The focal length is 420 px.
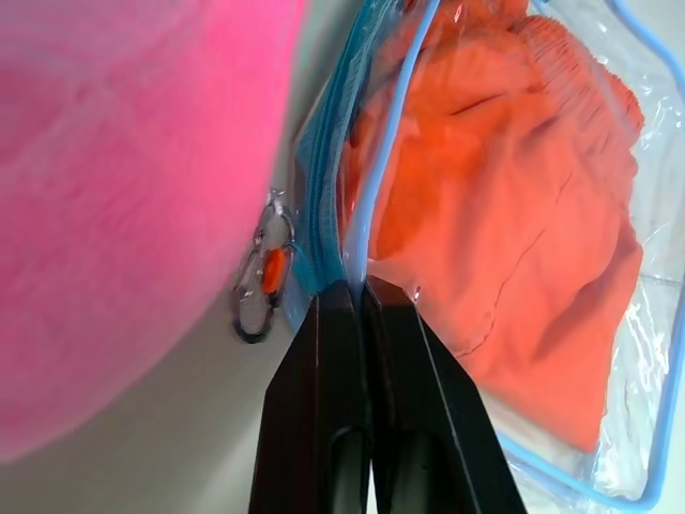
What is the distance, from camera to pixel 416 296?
111 mm

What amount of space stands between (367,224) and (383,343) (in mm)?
36

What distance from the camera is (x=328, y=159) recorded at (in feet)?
0.34

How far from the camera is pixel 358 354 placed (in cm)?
6.6

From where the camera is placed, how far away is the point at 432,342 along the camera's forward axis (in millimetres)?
71

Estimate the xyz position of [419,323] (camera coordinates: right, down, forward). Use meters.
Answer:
(0.014, 0.012, 0.073)

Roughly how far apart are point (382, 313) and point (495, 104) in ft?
0.31

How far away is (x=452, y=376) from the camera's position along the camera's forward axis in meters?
0.07

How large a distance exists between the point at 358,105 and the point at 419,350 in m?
0.07

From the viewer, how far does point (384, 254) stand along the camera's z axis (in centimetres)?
10.9

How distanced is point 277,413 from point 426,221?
2.71 inches

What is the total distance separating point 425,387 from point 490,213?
7.4cm

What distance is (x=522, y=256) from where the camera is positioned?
13.0 centimetres

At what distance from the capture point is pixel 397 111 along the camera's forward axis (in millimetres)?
111

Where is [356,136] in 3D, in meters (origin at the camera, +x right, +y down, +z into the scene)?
(0.005, -0.030, 0.106)

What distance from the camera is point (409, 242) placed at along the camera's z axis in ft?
0.36

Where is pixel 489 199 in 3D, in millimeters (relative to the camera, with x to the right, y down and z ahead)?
(44, -16, 122)
